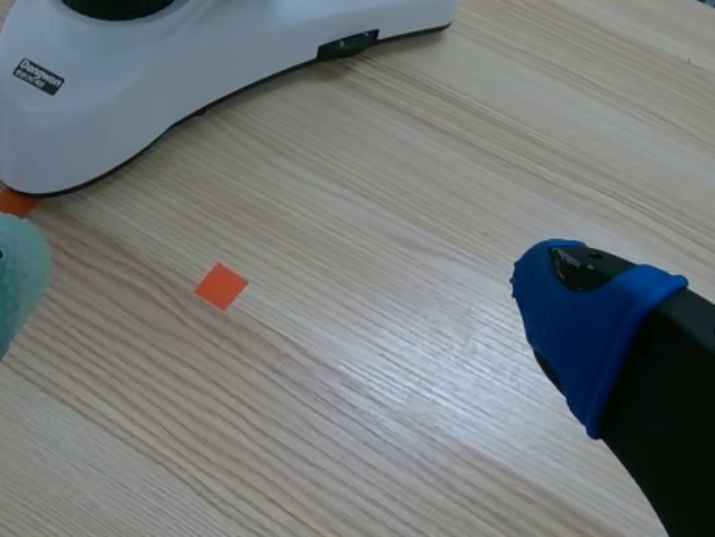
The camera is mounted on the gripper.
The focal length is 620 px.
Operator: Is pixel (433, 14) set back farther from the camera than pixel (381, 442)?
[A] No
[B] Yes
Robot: [B]
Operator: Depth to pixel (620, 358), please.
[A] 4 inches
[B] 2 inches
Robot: [A]
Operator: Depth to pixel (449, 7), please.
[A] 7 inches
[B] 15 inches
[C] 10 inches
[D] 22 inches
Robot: [B]
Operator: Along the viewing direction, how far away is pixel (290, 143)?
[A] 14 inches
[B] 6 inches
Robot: [A]
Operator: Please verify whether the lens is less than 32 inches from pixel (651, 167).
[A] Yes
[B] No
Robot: [A]
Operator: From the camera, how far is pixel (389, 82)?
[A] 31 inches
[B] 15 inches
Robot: [B]
